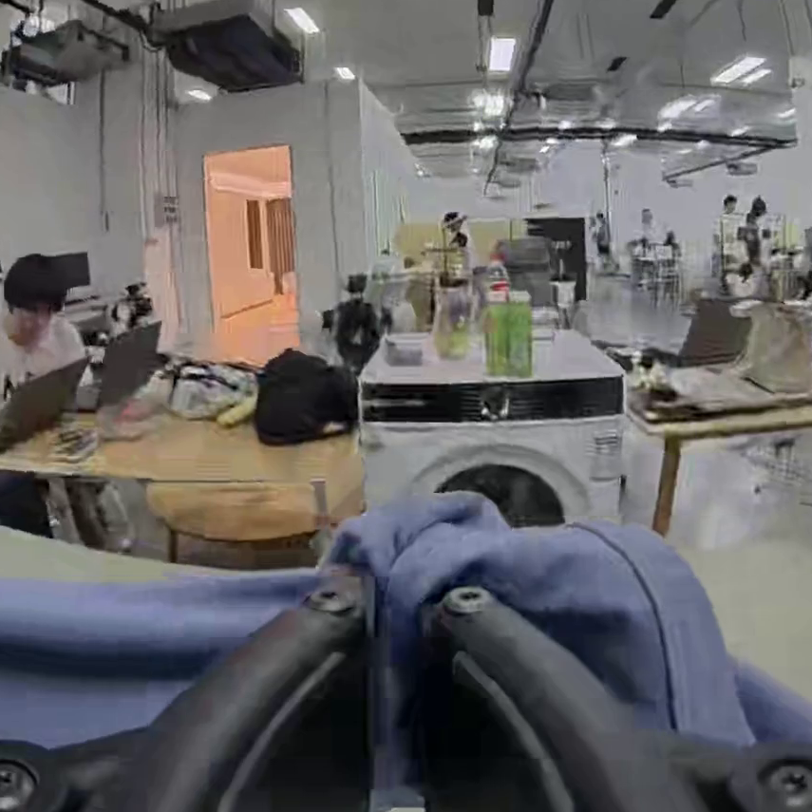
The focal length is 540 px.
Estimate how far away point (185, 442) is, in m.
1.135
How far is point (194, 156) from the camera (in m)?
5.945
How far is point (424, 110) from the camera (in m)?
7.948
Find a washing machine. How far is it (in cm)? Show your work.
Position in the image: (534, 442)
Opposite edges: (360, 428), (621, 428)
Size in pixels = 621 - 360 = 261 px
Physical size ~ 57.4 cm
Distance from the camera = focal length * physical size / size in pixels = 540 * 57.4 / 261 = 118.8 cm
